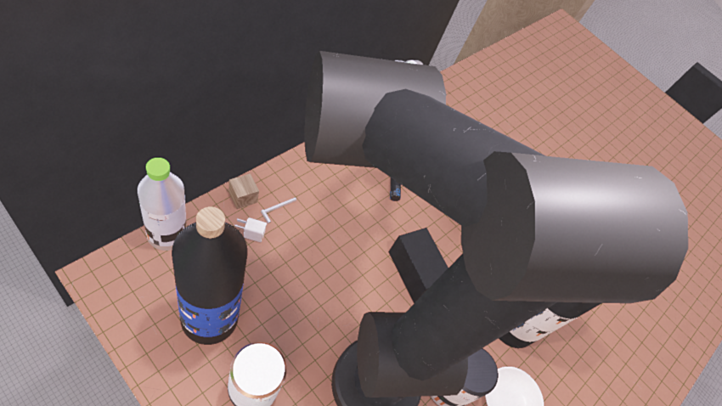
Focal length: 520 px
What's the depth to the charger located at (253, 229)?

Approx. 86.8 cm.

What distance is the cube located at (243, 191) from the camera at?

Approx. 89.6 cm.

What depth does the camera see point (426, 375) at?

Approx. 60.6 cm.

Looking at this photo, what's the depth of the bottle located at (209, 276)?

Approx. 58.9 cm.

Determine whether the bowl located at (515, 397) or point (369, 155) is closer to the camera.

Point (369, 155).

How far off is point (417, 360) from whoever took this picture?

Approx. 57.7 cm.

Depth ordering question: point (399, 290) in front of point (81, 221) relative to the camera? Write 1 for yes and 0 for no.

1

